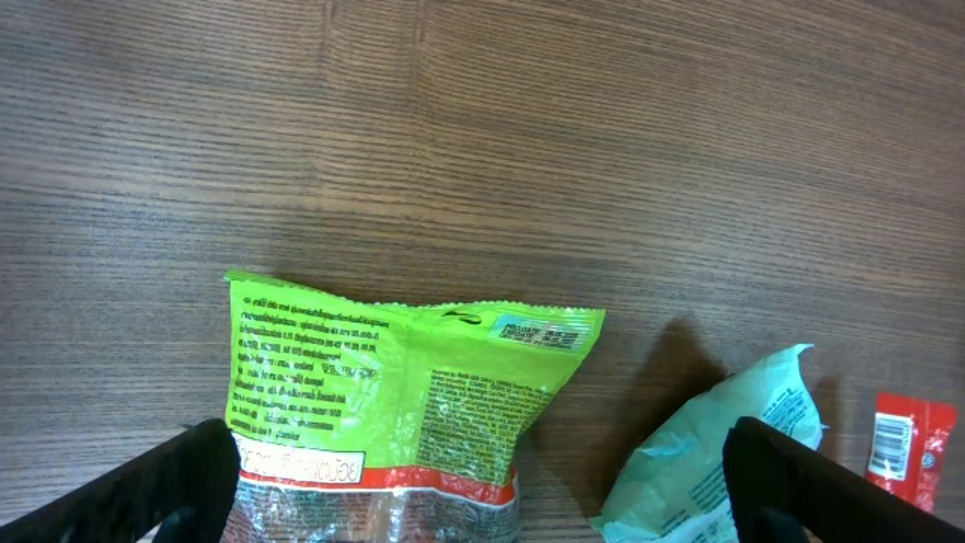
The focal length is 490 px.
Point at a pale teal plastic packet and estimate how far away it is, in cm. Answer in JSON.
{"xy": [668, 504], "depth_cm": 21.3}
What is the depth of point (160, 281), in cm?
18.6
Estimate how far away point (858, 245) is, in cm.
27.2
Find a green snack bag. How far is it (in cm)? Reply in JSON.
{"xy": [386, 394], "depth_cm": 17.9}
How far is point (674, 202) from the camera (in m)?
0.24
